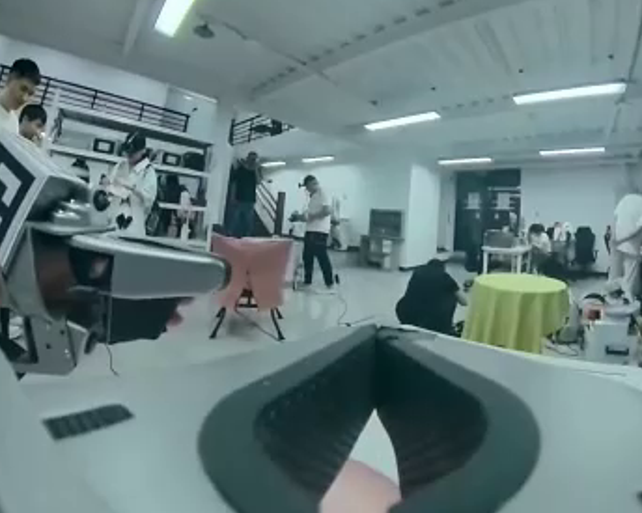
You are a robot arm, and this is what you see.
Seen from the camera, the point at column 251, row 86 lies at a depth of thirteen feet.
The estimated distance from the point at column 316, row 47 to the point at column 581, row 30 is nine feet.
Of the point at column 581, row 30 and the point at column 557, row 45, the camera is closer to the point at column 581, row 30.
